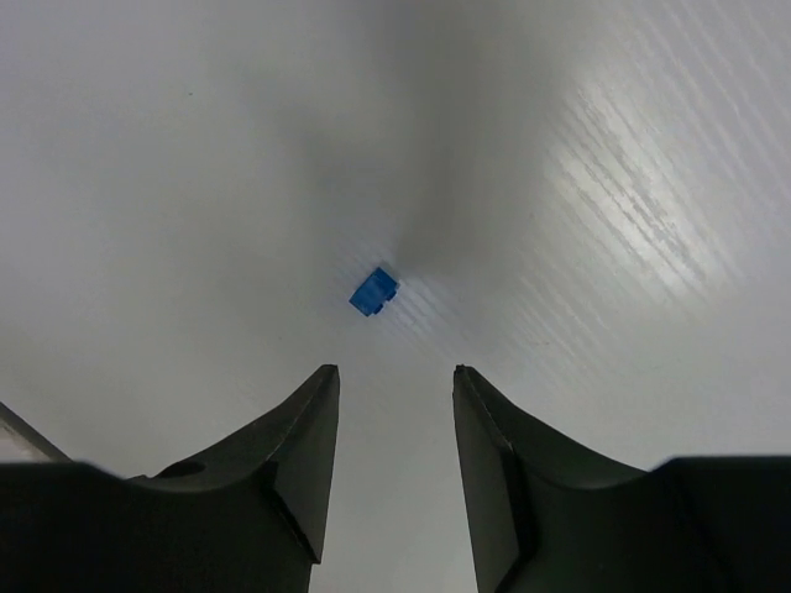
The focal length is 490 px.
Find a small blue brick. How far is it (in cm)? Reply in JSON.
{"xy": [380, 287], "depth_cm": 18.2}
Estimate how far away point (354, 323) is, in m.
0.196
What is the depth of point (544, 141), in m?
0.154
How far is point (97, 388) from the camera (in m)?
0.240
